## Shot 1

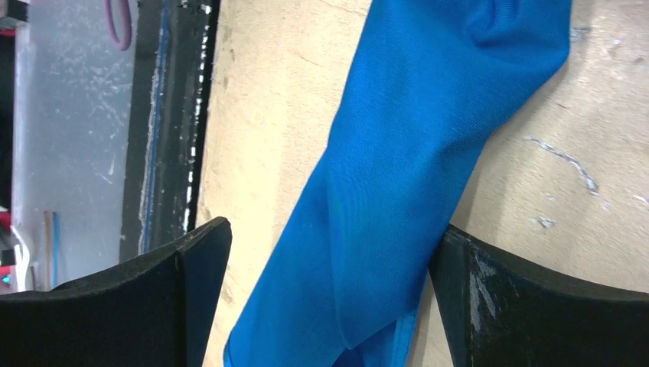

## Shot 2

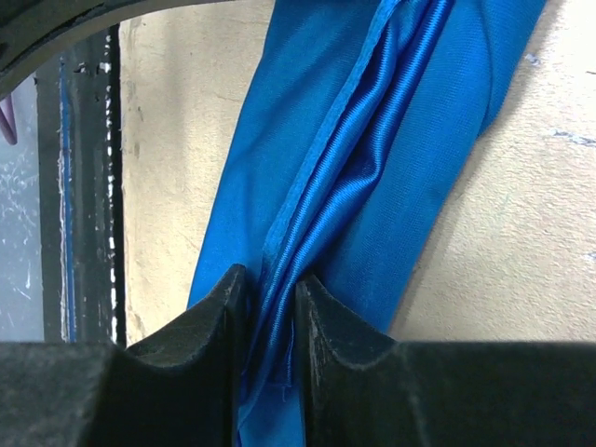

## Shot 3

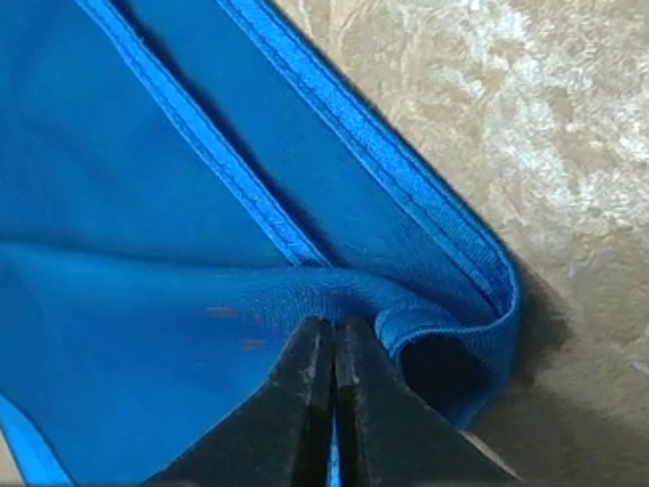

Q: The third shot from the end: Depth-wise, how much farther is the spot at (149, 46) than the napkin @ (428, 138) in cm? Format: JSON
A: {"estimate_cm": 17.8}
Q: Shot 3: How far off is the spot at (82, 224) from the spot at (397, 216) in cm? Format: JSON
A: {"estimate_cm": 14.1}
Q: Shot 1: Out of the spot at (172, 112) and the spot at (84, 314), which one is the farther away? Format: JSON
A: {"estimate": "spot at (172, 112)"}
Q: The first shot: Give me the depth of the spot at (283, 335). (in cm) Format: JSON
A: {"estimate_cm": 16.0}
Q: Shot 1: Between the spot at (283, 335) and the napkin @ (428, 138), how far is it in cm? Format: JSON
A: {"estimate_cm": 11.3}
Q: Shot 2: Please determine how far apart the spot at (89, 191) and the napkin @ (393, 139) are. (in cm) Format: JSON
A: {"estimate_cm": 21.9}
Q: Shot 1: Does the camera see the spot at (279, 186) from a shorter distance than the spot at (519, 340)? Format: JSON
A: {"estimate": false}
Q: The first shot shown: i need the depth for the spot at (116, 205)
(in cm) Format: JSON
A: {"estimate_cm": 34.7}
